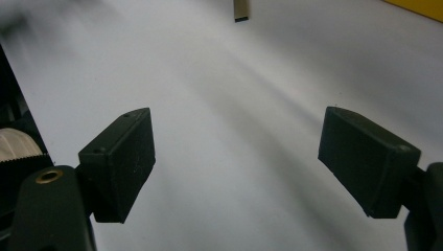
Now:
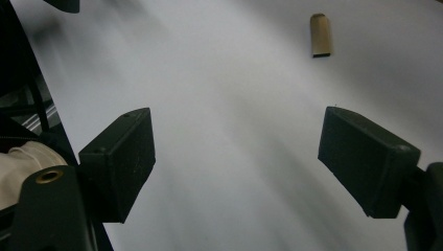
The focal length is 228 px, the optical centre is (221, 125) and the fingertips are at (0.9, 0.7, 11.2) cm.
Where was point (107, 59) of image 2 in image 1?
[68, 44]
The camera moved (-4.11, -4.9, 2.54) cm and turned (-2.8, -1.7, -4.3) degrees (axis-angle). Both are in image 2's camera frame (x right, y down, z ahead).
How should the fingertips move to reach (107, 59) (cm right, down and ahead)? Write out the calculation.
In image 1: (68, 44)
Lens distortion: small
Without the rotation = (68, 44) rotated by (2.8, 1.7, 4.3) degrees = (82, 22)
Shift in y = 22 - 59 = -37 px
Pixels from centre = 22 - 125 = -103 px
Depth = (focal length × move down - pixels from centre × move ahead) / shift = (228 × (-4.9) - (-103) × 2.54) / (-37) = (-1117.2 - (-261.62)) / (-37) = -855.58 / (-37) = 23.1 cm
Right of the camera = (x - centre x) × depth / focal length = (107 - 221) × 23.1 / 228 = -11.6 cm
Down from the camera = (y - centre y) × depth / focal length = (59 - 125) × 23.1 / 228 = -6.7 cm
From the fingertips = (right, down, depth) - fingertips = (-11.6, -6.7, 23.1) - (0.9, 0.7, 11.2) = (-12.5, -7.4, 11.9) cm
Between the fingers? no
